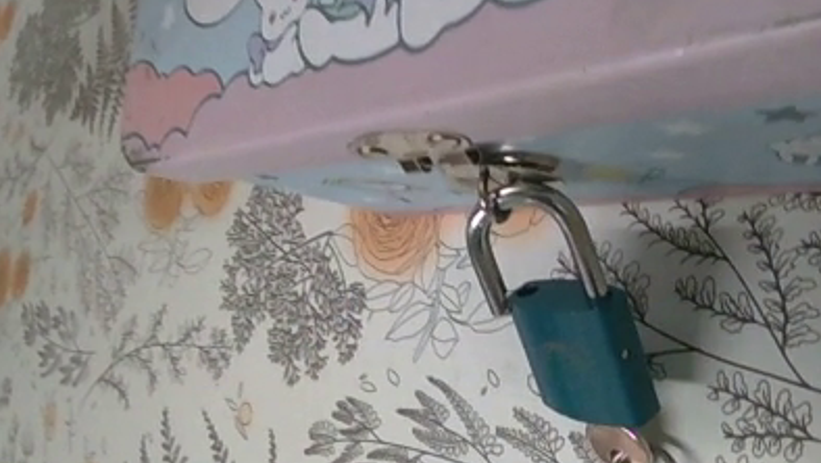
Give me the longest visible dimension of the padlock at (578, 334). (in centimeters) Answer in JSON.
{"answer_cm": 4.7}
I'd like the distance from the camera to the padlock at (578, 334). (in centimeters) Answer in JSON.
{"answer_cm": 14.3}
